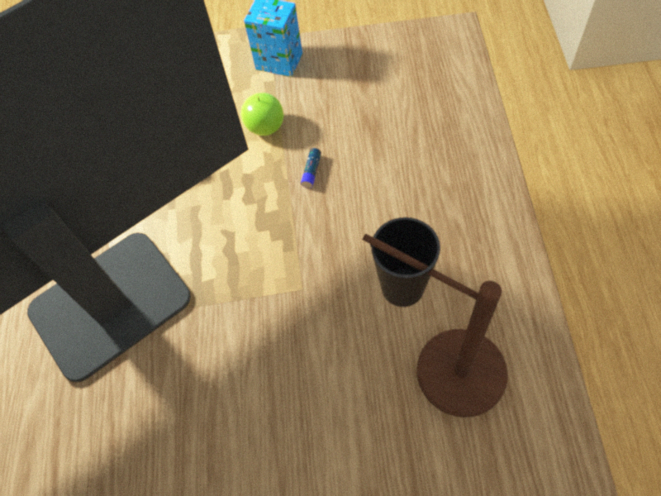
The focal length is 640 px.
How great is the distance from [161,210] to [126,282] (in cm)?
14.3

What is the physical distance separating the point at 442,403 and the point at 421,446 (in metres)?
0.065

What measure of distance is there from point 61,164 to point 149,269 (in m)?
0.302

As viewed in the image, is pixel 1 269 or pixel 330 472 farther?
pixel 330 472

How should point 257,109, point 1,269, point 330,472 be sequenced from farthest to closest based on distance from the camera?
point 257,109, point 330,472, point 1,269

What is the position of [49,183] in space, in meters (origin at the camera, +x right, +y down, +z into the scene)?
(-0.330, -0.076, 0.748)

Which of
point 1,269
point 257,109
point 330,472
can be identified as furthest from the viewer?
point 257,109

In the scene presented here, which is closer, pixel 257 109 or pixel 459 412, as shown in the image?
pixel 459 412

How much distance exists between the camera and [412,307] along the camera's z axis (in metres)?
0.961

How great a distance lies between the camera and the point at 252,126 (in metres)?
1.094

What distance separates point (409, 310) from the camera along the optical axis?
3.144 ft

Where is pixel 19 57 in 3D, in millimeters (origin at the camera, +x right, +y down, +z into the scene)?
(-301, -185, 617)

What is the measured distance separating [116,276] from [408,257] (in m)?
0.540

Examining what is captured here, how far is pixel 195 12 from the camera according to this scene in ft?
2.348

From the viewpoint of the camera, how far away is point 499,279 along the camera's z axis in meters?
0.972

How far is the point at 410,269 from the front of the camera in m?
0.777

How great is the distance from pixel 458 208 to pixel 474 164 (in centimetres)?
9.4

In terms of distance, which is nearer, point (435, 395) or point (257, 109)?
point (435, 395)

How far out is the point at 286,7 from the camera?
1117mm

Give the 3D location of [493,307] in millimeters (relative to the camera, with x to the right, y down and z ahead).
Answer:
(172, 62, 673)

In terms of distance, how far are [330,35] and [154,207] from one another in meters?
0.554

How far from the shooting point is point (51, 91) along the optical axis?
2.183ft

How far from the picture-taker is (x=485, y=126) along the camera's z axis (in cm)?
111.3
